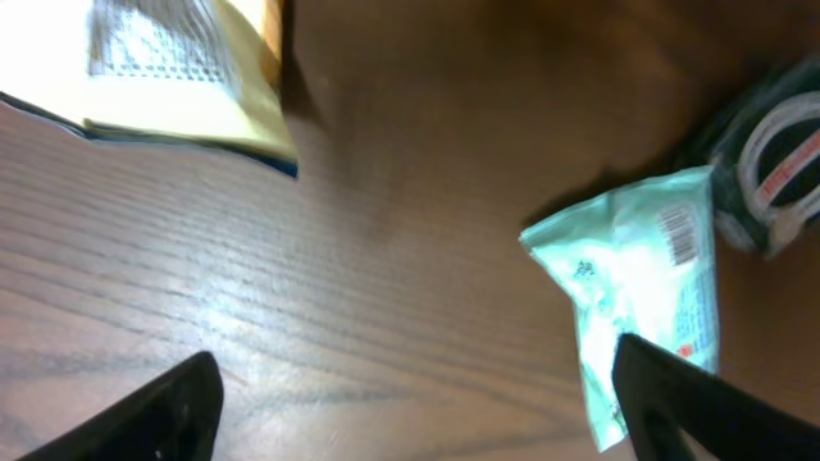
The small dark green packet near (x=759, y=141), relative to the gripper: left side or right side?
Right

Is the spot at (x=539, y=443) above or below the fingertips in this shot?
Below

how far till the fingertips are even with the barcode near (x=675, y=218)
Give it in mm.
Approximately 88 millimetres

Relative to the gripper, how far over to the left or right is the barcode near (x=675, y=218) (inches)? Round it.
4 inches to the right

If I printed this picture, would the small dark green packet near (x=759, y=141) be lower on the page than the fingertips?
No

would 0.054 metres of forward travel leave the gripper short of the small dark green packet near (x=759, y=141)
Yes

